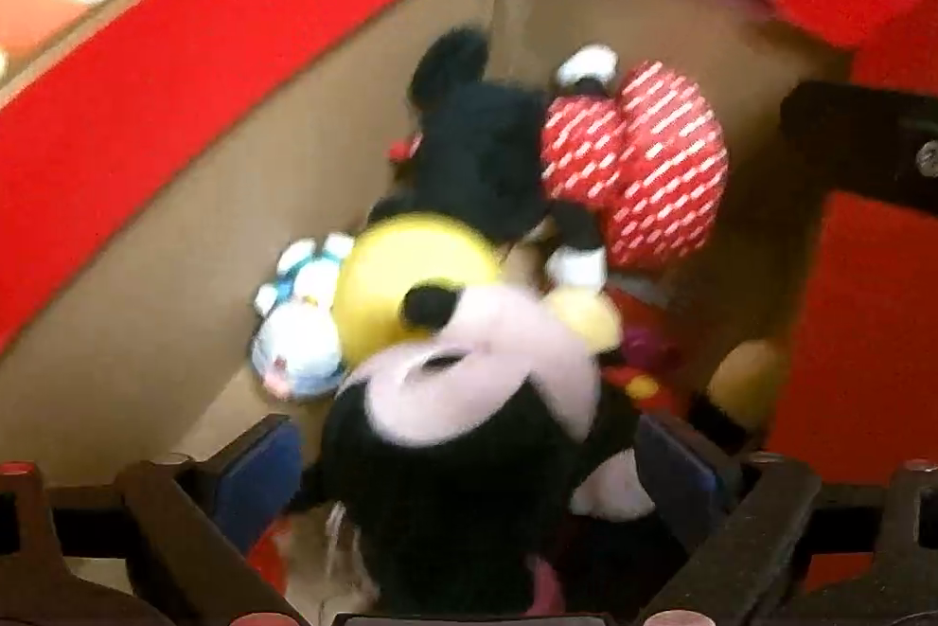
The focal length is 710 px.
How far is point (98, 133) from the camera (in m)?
0.207
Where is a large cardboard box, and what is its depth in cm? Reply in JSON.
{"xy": [45, 293], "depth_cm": 20.9}
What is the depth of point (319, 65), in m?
0.314
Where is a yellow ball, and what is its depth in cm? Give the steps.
Position in the image: (408, 250)
Endpoints: (333, 308), (489, 242)
Apparent size = sqrt((489 - 333)^2 + (308 - 242)^2) = 169 px
Physical size: about 8.6 cm
Distance from the camera = focal length * physical size / apparent size = 710 * 8.6 / 169 = 36.1 cm
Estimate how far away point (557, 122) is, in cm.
39.0
